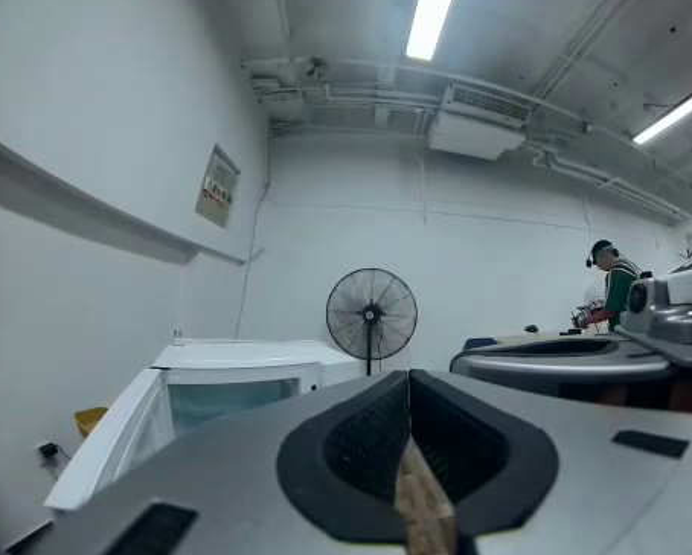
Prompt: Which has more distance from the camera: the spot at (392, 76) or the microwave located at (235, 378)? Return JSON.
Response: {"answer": "spot at (392, 76)"}

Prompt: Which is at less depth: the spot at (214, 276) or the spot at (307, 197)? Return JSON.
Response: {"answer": "spot at (214, 276)"}

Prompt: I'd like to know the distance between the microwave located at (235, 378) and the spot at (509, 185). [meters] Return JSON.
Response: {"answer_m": 3.07}

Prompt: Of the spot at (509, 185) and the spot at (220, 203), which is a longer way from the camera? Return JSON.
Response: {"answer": "spot at (509, 185)"}

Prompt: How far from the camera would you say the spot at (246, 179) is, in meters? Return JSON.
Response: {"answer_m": 2.04}

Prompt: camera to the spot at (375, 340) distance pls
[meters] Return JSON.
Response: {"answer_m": 1.93}

